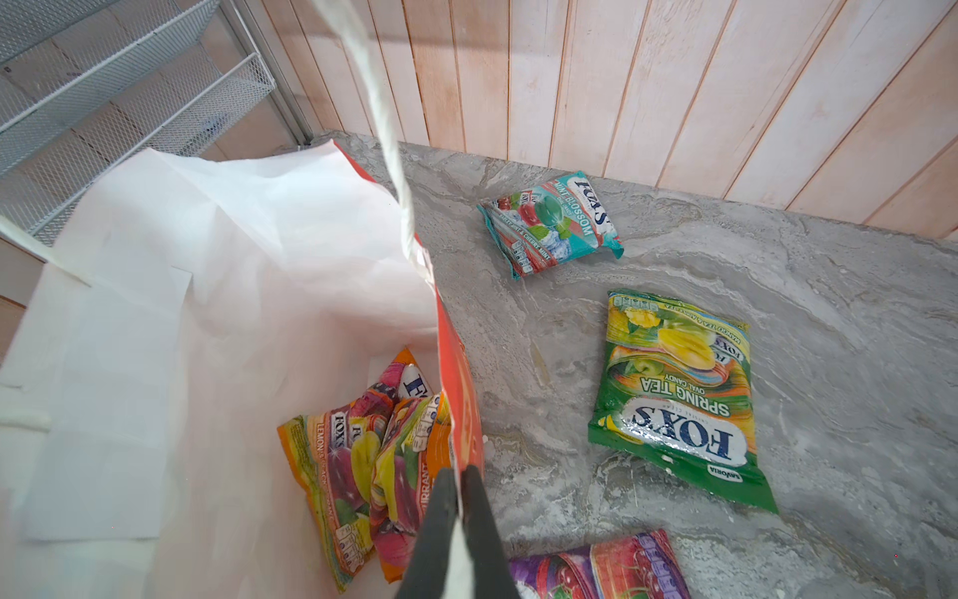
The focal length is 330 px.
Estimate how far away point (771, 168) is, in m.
0.378
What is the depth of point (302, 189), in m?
0.182
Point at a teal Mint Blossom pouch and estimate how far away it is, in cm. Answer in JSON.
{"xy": [552, 223], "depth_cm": 40.2}
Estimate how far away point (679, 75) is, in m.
0.352
